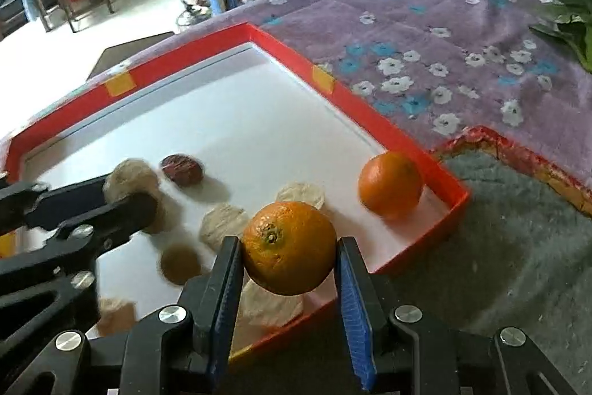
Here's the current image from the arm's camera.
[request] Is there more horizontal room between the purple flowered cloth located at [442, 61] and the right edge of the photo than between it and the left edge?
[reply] No
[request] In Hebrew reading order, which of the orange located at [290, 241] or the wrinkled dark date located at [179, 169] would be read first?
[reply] The orange
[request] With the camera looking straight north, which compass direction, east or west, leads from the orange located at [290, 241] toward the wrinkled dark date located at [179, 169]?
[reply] West
